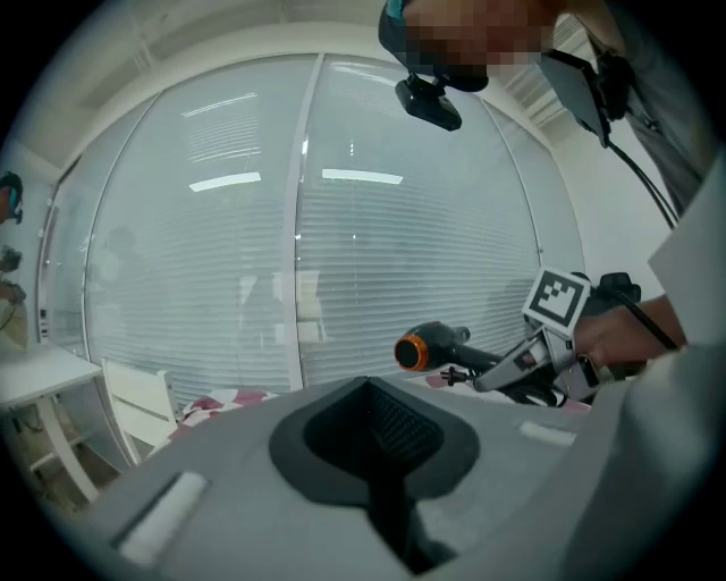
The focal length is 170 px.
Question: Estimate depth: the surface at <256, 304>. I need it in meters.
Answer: 0.387 m

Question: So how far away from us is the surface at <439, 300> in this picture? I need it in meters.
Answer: 0.502 m

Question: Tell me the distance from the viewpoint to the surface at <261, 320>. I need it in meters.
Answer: 0.387 m

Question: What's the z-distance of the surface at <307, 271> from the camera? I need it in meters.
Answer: 0.421 m

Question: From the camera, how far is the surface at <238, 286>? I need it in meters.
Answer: 0.379 m

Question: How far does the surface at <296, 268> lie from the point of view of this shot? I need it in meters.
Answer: 0.415 m

